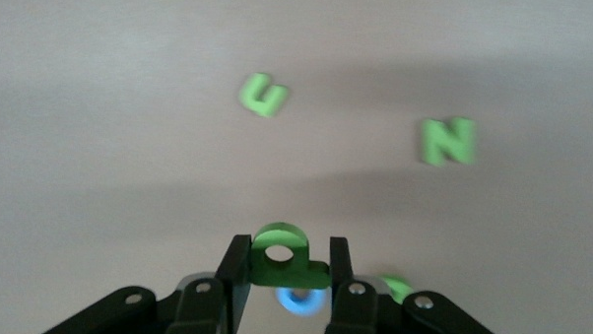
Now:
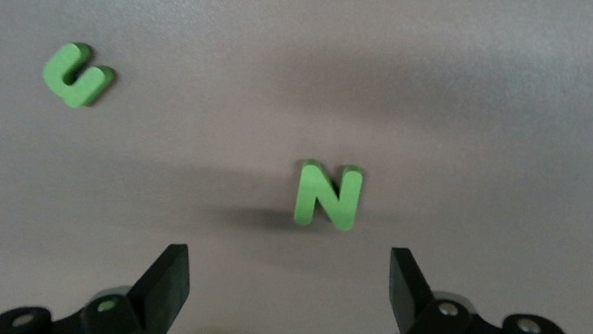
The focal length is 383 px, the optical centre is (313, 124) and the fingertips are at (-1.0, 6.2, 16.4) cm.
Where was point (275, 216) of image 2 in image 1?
[412, 166]
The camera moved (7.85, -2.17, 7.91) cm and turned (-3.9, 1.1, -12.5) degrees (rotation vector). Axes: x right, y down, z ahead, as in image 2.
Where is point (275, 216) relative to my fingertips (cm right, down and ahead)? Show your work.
Match in image 1: (412, 166)
Lens distortion: small
Corrected for the turn = (412, 166) rotated by (3.9, -1.1, 12.5) degrees = (395, 159)
Parallax in x = 395 - 275 = 120 px
Pixels from centre = 395 - 313 = 82 px
Depth = (focal length * move right - pixels from centre * move ahead) / parallax = (383 * 7.85 - 82 * 7.91) / 120 = (3006.55 - 648.62) / 120 = 2357.93 / 120 = 19.6 cm
Right of the camera = (x - centre x) * depth / focal length = (275 - 313) * 19.6 / 383 = -1.9 cm
Down from the camera = (y - centre y) * depth / focal length = (216 - 124) * 19.6 / 383 = 4.7 cm
Offset = (right, down, depth) - fingertips = (-1.9, 4.7, 19.6) - (-1.0, 6.2, 16.4) = (-0.9, -1.5, 3.2) cm
If I closed now, would that point be between the fingertips? no
